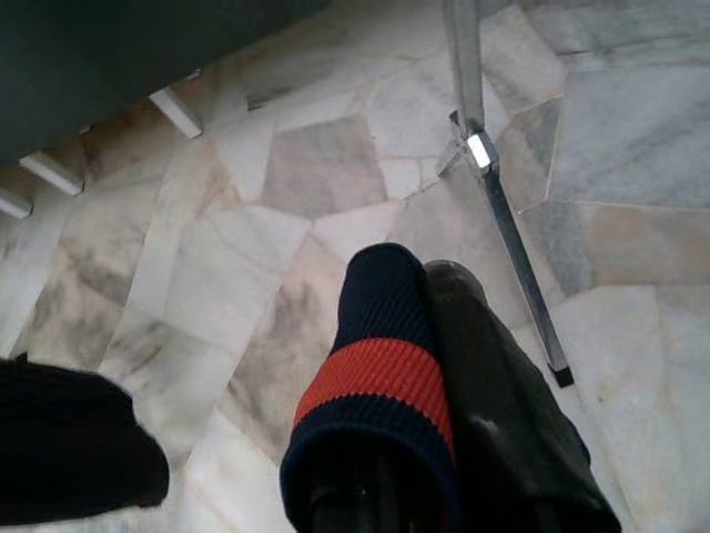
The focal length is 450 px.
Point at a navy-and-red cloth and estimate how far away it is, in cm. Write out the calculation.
Location: (378, 385)
Edge pixels: (300, 401), (443, 385)
Size in the image = √((443 − 300)² + (401 − 385)²) = 144 px
Real size ≈ 1.9 cm
Distance from the camera = focal length × real size / size in the image = 450 × 1.9 / 144 = 5.9 cm
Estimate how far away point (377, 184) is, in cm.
90.2
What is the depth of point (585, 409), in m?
0.635
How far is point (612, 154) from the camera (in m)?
0.770
